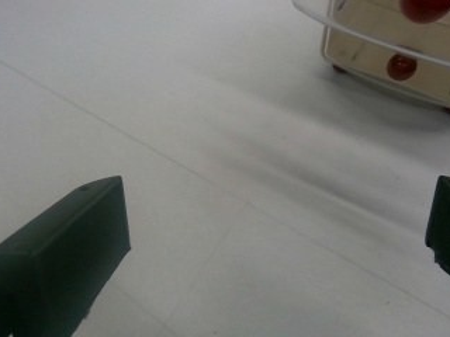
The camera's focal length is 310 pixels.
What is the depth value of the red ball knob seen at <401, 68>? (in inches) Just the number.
7.5
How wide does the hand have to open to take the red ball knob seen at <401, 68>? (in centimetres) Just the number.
1.7
